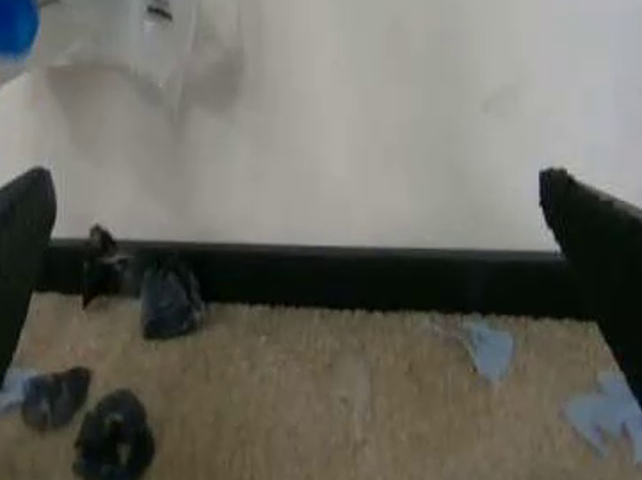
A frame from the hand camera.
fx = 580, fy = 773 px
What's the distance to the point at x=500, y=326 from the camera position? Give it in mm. About 547 millimeters from the camera.
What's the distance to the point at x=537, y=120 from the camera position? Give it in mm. About 498 millimeters from the camera.
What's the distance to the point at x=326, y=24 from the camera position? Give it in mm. About 479 millimeters from the camera.
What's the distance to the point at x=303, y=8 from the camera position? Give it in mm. About 475 millimeters from the camera.
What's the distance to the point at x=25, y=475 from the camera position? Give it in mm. About 444 millimeters from the camera.
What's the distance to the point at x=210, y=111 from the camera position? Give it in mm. About 512 millimeters from the camera.
